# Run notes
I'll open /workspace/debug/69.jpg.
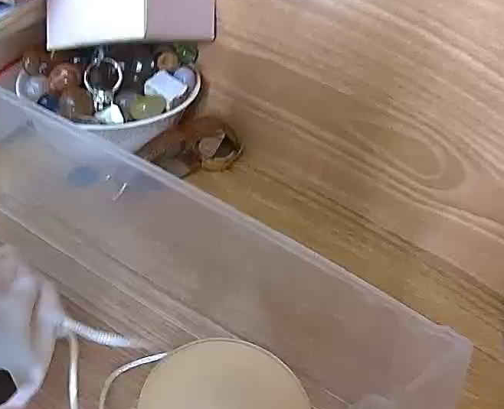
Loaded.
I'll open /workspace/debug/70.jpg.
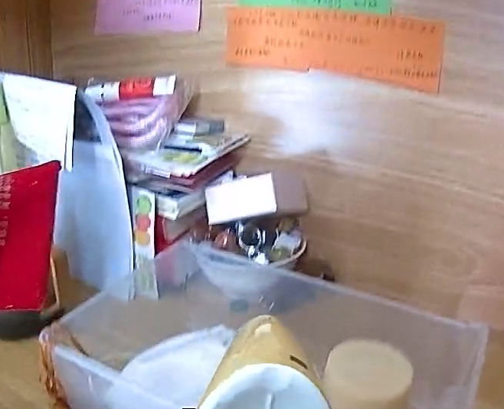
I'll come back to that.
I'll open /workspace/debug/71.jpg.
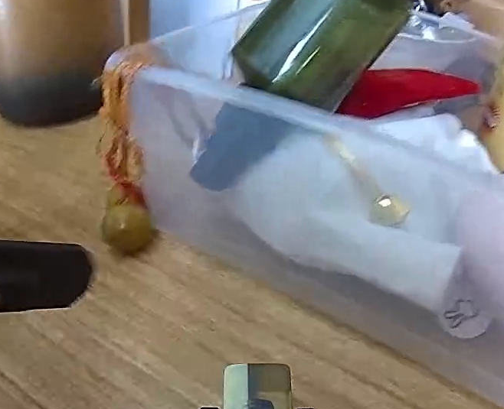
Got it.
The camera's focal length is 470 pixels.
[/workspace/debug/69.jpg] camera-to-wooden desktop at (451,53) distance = 0.23 meters
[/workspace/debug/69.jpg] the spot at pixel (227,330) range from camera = 0.23 meters
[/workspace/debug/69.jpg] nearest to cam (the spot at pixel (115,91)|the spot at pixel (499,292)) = the spot at pixel (115,91)
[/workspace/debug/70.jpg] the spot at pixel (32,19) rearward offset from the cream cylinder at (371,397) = 0.29 meters
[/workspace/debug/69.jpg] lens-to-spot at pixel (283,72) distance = 0.29 meters
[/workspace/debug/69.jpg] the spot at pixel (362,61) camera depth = 0.26 meters
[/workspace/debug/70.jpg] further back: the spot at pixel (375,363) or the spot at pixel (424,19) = the spot at pixel (424,19)
